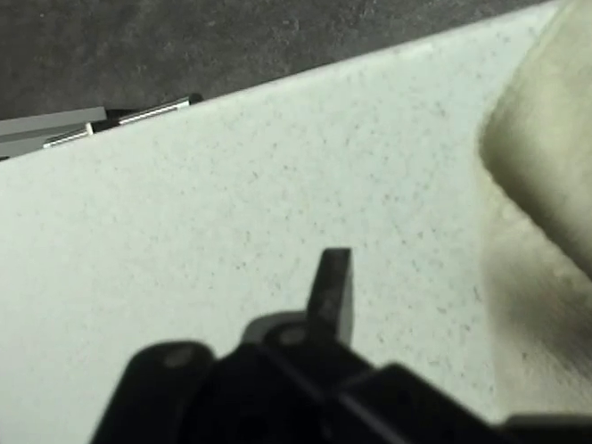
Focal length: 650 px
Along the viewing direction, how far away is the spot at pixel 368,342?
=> approximately 9.5 inches
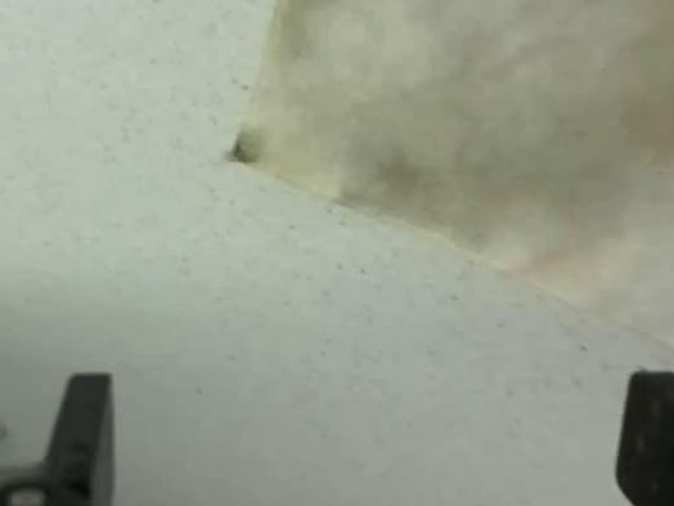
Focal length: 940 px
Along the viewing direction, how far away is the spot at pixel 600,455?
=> approximately 15.0 inches
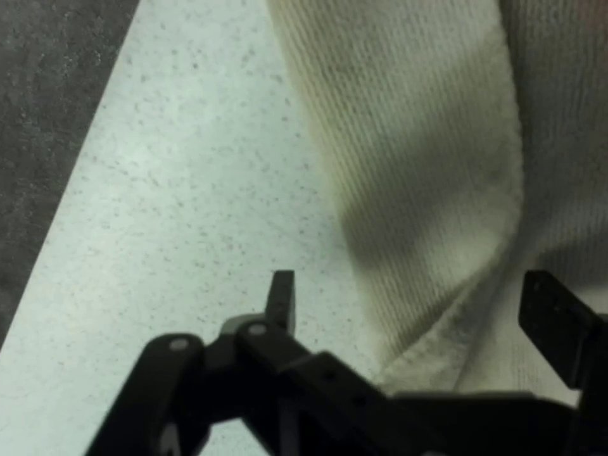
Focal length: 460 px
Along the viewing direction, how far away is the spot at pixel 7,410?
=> approximately 12.4 inches
